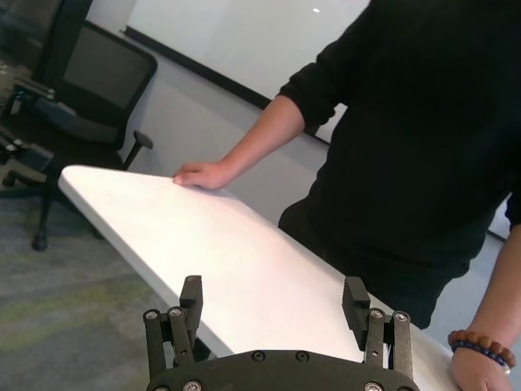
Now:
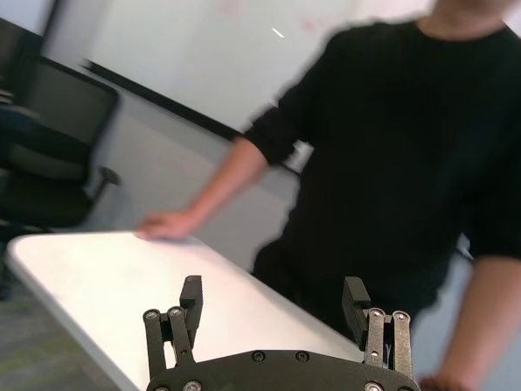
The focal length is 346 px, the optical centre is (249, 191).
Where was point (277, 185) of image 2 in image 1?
[308, 157]
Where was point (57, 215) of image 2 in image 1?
hidden
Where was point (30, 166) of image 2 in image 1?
[68, 126]
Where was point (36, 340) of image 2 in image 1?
[68, 289]
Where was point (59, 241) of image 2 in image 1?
[104, 175]
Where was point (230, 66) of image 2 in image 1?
[268, 34]
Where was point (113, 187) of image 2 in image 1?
[146, 150]
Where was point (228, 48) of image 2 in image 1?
[268, 16]
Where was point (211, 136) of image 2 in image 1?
[245, 105]
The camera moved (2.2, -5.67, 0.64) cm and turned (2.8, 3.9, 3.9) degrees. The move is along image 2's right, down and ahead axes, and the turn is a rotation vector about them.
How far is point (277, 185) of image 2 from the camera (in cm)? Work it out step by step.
In image 1: (308, 157)
Lens distortion: small
With the camera's turn undone = (308, 157) rotated by (-2.8, -3.9, -3.9) degrees = (282, 171)
Parallax in y = 171 - 185 = -14 px
Pixels from centre = 171 - 191 = -20 px
Depth = (focal length * move down - pixels from centre * move ahead) / parallax = (346 * (-5.67) - (-20) * 0.64) / (-14) = (-1961.82 - (-12.8)) / (-14) = -1949.02 / (-14) = 139.2 cm
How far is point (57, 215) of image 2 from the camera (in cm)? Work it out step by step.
In image 1: hidden, so can't triangulate
Depth by eye ~ 145.3 cm
